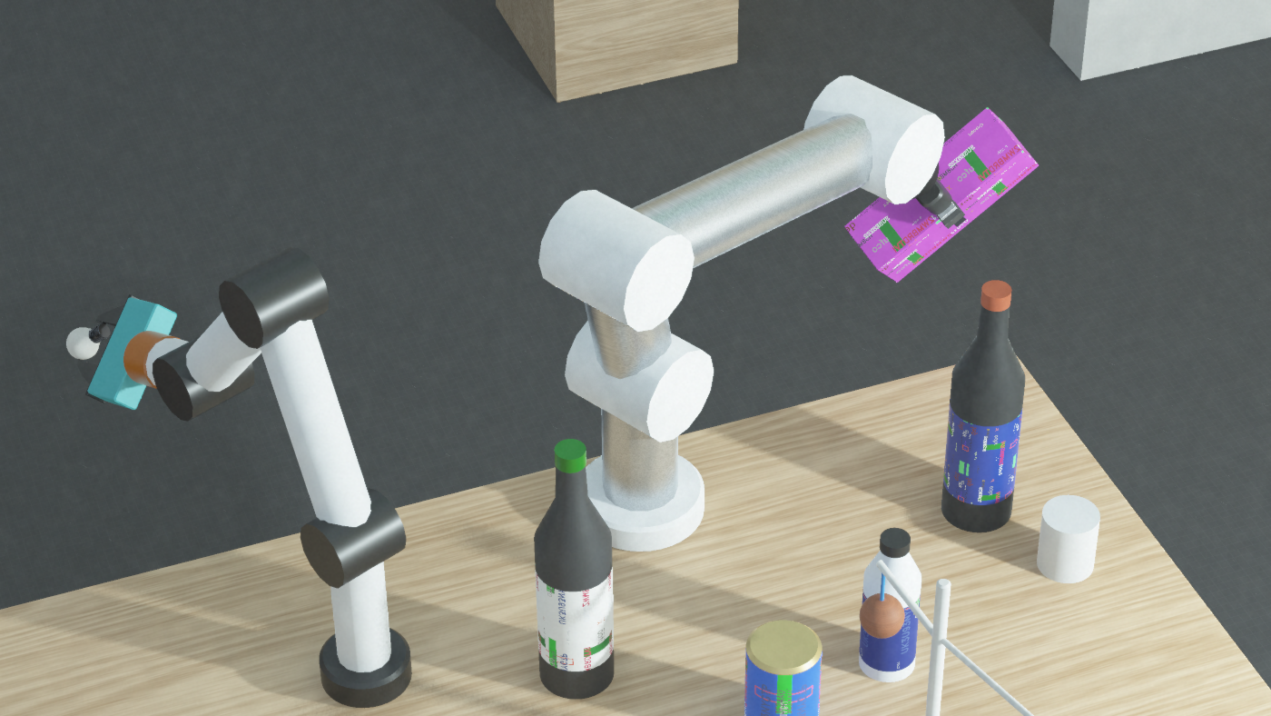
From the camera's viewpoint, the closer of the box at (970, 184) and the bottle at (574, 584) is the bottle.
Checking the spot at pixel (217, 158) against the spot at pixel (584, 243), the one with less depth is the spot at pixel (584, 243).
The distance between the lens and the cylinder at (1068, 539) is 9.7 ft.
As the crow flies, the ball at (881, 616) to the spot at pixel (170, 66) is 8.9 ft.
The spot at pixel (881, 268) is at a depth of 10.7 ft.
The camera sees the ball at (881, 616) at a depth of 8.8 ft.
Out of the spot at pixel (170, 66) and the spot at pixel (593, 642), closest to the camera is the spot at pixel (593, 642).
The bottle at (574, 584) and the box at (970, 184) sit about 2.6 ft from each other.
